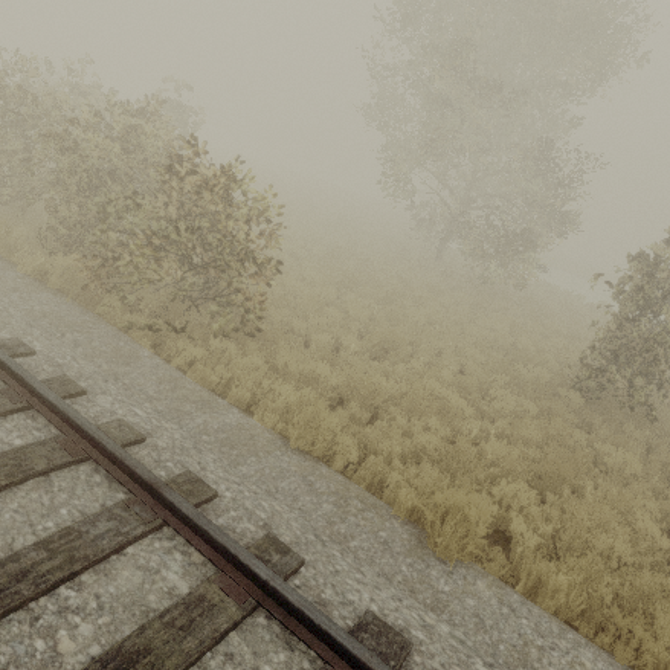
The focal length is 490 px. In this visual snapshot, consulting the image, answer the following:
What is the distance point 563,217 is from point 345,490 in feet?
53.8

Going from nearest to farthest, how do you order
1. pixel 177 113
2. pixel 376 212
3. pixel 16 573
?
1. pixel 16 573
2. pixel 177 113
3. pixel 376 212

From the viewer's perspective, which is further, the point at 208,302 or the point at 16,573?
the point at 208,302

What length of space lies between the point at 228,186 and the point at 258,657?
22.1ft

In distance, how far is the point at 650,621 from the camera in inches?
191

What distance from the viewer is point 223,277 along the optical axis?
844 cm

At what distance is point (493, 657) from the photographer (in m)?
3.99

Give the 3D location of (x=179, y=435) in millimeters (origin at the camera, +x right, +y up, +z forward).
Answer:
(-1631, -1055, 5524)

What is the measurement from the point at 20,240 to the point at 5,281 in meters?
2.65

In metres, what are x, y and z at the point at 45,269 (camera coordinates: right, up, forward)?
(-5.12, 1.22, 9.26)

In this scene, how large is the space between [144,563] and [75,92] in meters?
17.2

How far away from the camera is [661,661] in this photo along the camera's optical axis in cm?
446

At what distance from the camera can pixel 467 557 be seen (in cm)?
495

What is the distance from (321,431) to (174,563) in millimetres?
2430

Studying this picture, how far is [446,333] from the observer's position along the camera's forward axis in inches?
485

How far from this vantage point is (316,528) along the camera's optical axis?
4.85m

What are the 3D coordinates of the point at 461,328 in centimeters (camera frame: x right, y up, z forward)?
(377, 21, 1407)

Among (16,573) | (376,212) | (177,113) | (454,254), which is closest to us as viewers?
(16,573)

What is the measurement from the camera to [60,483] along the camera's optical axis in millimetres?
4453

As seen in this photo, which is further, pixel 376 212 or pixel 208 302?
pixel 376 212

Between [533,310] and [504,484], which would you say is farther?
[533,310]

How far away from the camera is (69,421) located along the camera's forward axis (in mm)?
4988

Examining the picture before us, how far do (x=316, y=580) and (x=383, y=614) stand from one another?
0.58m
